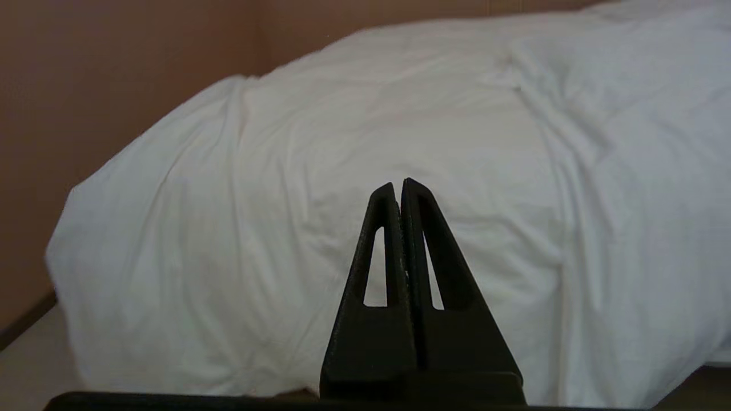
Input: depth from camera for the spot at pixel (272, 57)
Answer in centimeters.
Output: Depth: 282.8cm.
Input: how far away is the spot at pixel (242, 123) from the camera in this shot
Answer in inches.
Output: Roughly 25.9in.
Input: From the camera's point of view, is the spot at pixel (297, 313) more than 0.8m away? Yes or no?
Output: No.
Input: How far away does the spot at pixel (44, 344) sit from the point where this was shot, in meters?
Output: Somewhere near 1.122m.
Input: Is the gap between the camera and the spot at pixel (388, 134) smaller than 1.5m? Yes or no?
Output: Yes.
